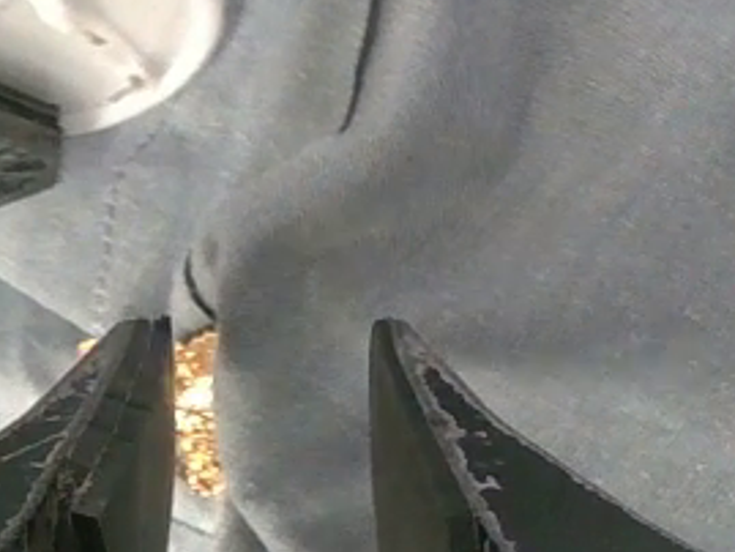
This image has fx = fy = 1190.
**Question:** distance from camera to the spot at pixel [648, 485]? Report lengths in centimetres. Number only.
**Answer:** 16.8

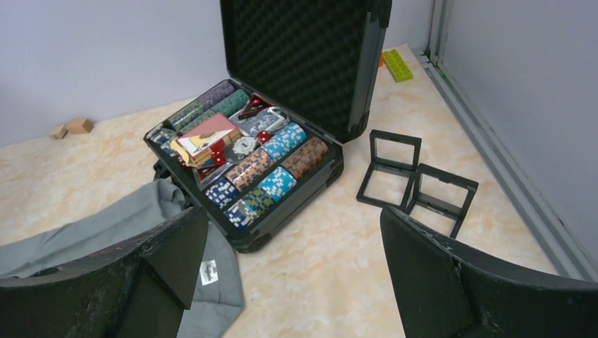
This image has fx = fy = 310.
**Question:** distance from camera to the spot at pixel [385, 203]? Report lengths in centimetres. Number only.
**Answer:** 43.1

